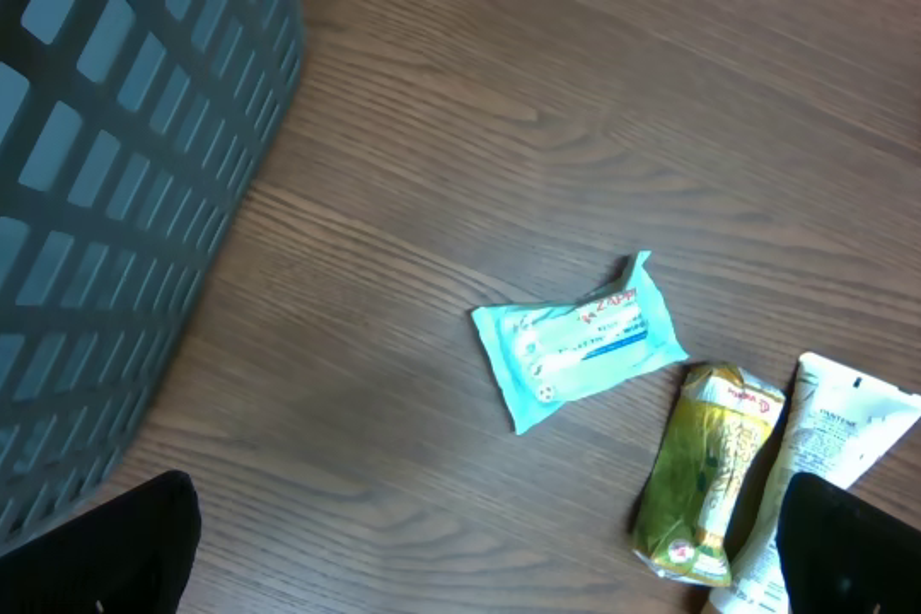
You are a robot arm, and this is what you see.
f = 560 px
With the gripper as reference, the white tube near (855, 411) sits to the right.
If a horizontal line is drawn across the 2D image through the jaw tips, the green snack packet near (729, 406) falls above it.
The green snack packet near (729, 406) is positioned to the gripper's right.
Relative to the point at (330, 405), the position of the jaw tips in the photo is lower.
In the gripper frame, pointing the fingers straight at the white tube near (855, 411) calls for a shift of 24.5 cm to the right and 14.6 cm down.
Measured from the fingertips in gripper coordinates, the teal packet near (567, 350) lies 5.5 cm to the right, 10.6 cm down and 23.2 cm forward.
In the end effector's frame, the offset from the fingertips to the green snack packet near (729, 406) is 15.4 cm to the right, 13.3 cm down and 21.0 cm forward.
